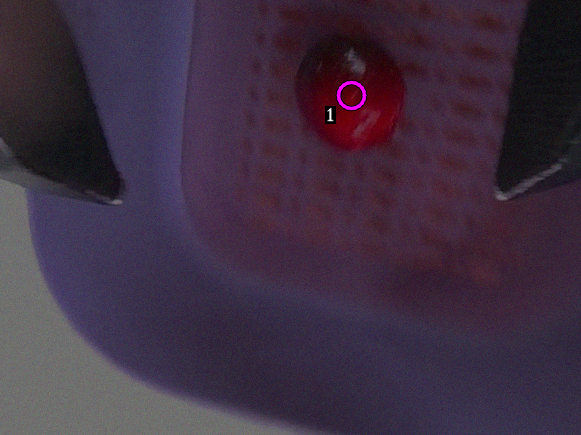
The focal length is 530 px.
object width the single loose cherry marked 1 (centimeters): 3.2
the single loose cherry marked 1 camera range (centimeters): 14.2
